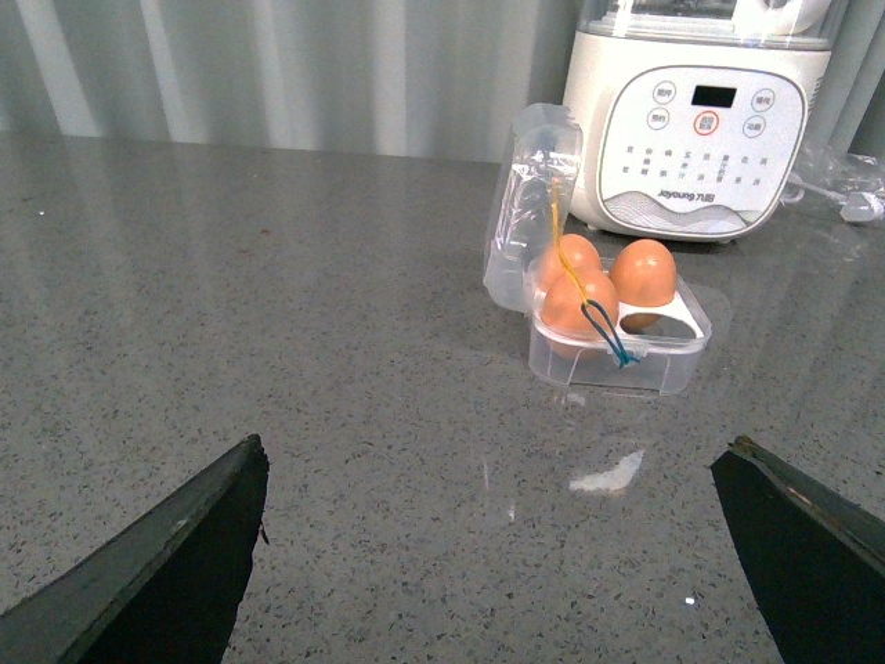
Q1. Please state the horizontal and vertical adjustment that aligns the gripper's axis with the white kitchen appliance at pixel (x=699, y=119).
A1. right: 19.9 cm; up: 0.2 cm

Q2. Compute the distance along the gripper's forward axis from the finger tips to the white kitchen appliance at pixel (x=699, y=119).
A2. 39.4 cm

